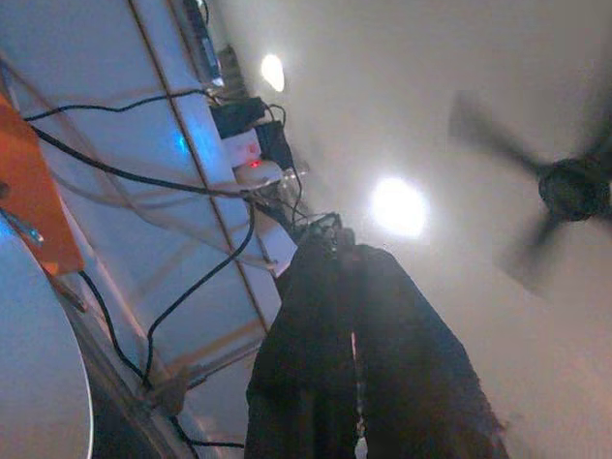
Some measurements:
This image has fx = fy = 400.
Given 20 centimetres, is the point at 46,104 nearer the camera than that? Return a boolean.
False

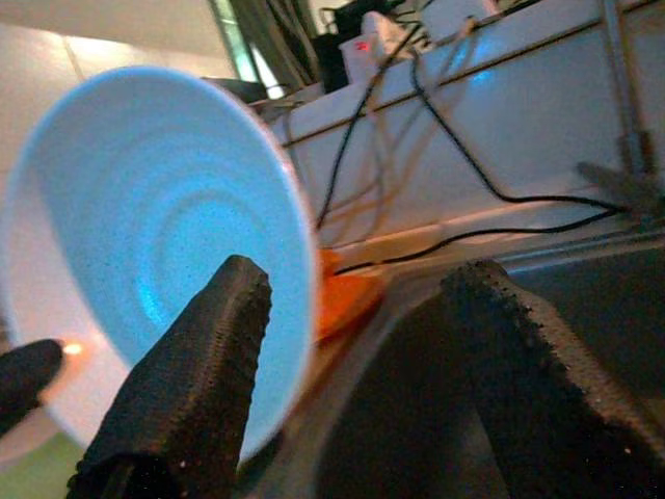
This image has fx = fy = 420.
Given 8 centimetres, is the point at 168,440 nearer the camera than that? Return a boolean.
True

